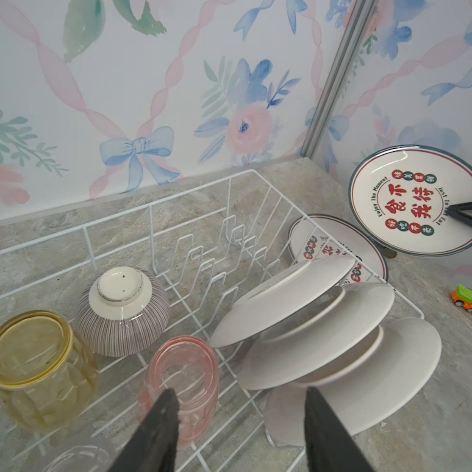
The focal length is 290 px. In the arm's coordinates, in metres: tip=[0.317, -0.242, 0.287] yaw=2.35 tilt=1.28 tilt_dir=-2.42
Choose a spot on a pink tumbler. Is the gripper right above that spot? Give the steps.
Pink tumbler: at (184, 375)
Where the gripper would land: below the picture
Offset right in the picture ≈ -0.017 m
Offset up in the picture ≈ 0.074 m
Picture right, in the arm's axes = (cos(yaw), sin(yaw)) = (cos(2.35), sin(2.35)) = (-0.703, 0.711)
Picture up, in the arm's axes = (-sin(yaw), cos(yaw)) = (-0.711, -0.703)
Move = offset right * picture right + offset up * picture up = -0.017 * (-0.703, 0.711) + 0.074 * (-0.711, -0.703) = (-0.041, -0.064) m
New position = tip + move = (0.317, -0.242) + (-0.041, -0.064) = (0.276, -0.306) m
Length of the move = sqrt((-0.041)^2 + (-0.064)^2) = 0.076 m
Lined up (within 0.02 m)? 0.076 >= 0.02, so no
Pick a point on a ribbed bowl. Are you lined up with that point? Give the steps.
Ribbed bowl: at (123, 309)
Where the gripper would land: below the picture
Offset right in the picture ≈ -0.092 m
Offset up in the picture ≈ 0.150 m
Picture right, in the arm's axes = (cos(yaw), sin(yaw)) = (cos(2.35), sin(2.35)) = (-0.703, 0.711)
Picture up, in the arm's axes = (-sin(yaw), cos(yaw)) = (-0.711, -0.703)
Move = offset right * picture right + offset up * picture up = -0.092 * (-0.703, 0.711) + 0.150 * (-0.711, -0.703) = (-0.042, -0.171) m
New position = tip + move = (0.317, -0.242) + (-0.042, -0.171) = (0.275, -0.413) m
Length of the move = sqrt((-0.042)^2 + (-0.171)^2) = 0.176 m
Lined up (within 0.02 m)? 0.176 >= 0.02, so no
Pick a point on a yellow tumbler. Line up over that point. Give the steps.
Yellow tumbler: at (38, 365)
Where the gripper would land: below the picture
Offset right in the picture ≈ -0.134 m
Offset up in the picture ≈ 0.072 m
Picture right, in the arm's axes = (cos(yaw), sin(yaw)) = (cos(2.35), sin(2.35)) = (-0.703, 0.711)
Picture up, in the arm's axes = (-sin(yaw), cos(yaw)) = (-0.711, -0.703)
Move = offset right * picture right + offset up * picture up = -0.134 * (-0.703, 0.711) + 0.072 * (-0.711, -0.703) = (0.043, -0.146) m
New position = tip + move = (0.317, -0.242) + (0.043, -0.146) = (0.360, -0.388) m
Length of the move = sqrt(0.043^2 + (-0.146)^2) = 0.152 m
Lined up before moving (within 0.02 m)? 0.152 >= 0.02, so no
